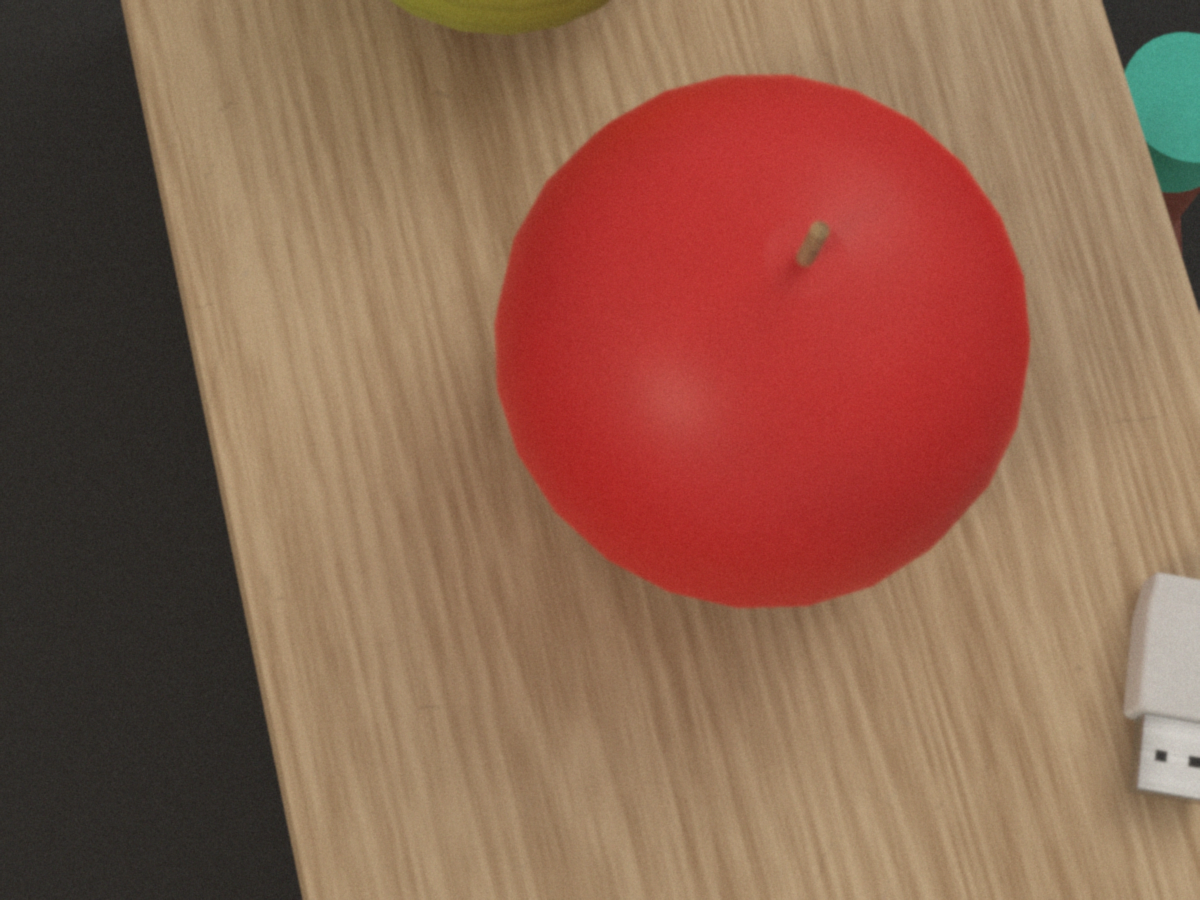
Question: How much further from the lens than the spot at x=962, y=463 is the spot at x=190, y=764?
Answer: 351 mm

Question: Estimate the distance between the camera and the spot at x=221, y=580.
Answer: 696 mm

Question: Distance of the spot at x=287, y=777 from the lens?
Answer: 363 mm

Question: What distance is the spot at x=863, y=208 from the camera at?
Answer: 321 mm

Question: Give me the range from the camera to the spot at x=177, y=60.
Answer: 392 mm

